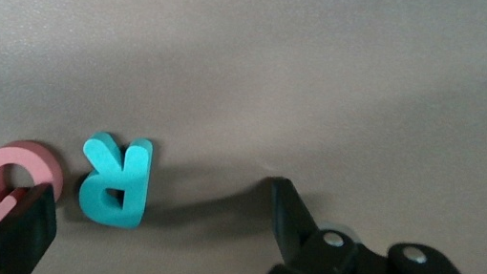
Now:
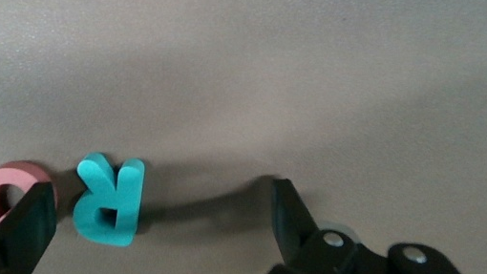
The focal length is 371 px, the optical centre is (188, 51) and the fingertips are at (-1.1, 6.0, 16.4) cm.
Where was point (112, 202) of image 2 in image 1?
[119, 183]
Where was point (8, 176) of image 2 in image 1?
[12, 155]
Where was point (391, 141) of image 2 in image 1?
[399, 138]
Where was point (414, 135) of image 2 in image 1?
[423, 131]
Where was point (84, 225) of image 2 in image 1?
[90, 206]
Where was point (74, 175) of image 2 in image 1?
[79, 154]
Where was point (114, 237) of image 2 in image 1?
[121, 218]
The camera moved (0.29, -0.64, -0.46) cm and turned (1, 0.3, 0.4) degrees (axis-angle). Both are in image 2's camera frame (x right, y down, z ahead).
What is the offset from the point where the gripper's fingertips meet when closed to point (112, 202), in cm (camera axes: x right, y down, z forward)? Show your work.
Match in image 1: (119, 183)
Lens distortion: small, but there's too little parallax to triangulate reliably
Depth: about 14.4 cm
Right of the camera = (x - centre x) * depth / focal length = (112 - 188) * 14.4 / 371 = -2.9 cm
Down from the camera = (y - centre y) * depth / focal length = (202 - 51) * 14.4 / 371 = 5.9 cm
From the fingertips = (right, down, depth) - fingertips = (-2.9, 5.9, 14.4) - (-1.1, 6.0, 16.4) = (-1.8, -0.1, -2.0) cm
Between the fingers? yes
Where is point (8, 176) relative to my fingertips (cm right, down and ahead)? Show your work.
Match in image 1: (12, 155)
Lens distortion: small
Without the rotation = (12, 155) rotated by (-1, -0.3, -0.4) degrees = (9, 164)
Shift in y = 164 - 176 = -12 px
Pixels from centre = 164 - 51 = 113 px
Depth = (focal length * move down - pixels from centre * move ahead) / shift = (371 * (-0.64) - 113 * (-0.46)) / (-12) = (-237.44 - (-51.98)) / (-12) = -185.46 / (-12) = 15.5 cm
Right of the camera = (x - centre x) * depth / focal length = (8 - 188) * 15.5 / 371 = -7.5 cm
Down from the camera = (y - centre y) * depth / focal length = (176 - 51) * 15.5 / 371 = 5.2 cm
From the fingertips = (right, down, depth) - fingertips = (-7.5, 5.2, 15.5) - (-1.1, 6.0, 16.4) = (-6.4, -0.8, -0.9) cm
Between the fingers? no
